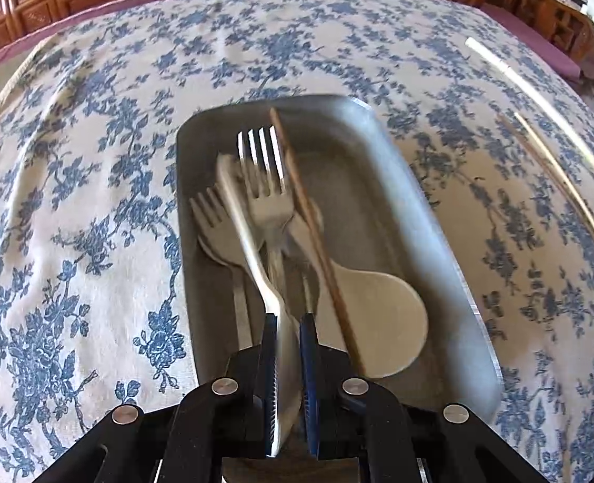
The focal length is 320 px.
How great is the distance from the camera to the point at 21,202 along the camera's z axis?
20.4 cm

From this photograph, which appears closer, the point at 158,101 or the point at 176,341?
the point at 176,341

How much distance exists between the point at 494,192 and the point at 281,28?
0.33 m

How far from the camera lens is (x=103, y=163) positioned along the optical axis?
22.9 cm

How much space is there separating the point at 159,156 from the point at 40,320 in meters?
0.15

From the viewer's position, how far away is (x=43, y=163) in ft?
0.75

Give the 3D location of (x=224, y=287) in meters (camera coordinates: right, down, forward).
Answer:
(-0.041, 0.026, 0.182)

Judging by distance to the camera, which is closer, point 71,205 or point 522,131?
point 71,205

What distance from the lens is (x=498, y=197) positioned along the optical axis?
0.769 ft

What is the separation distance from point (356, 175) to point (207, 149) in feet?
0.35

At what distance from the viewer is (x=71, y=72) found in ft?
1.01

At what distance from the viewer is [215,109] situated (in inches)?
7.18

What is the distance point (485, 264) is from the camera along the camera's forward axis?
0.20 meters

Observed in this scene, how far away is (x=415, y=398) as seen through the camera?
6.22 inches

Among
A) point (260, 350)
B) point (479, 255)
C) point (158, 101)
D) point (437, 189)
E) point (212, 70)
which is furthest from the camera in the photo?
point (212, 70)

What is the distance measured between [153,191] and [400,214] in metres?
0.17

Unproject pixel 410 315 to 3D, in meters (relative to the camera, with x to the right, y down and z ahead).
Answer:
(0.056, 0.036, 0.150)

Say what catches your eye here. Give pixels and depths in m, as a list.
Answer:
- grey metal tray (422, 201): 0.158 m
- metal utensil handle (244, 228): 0.161 m
- white spoon (382, 322): 0.149 m
- brown chopstick (316, 233): 0.175 m
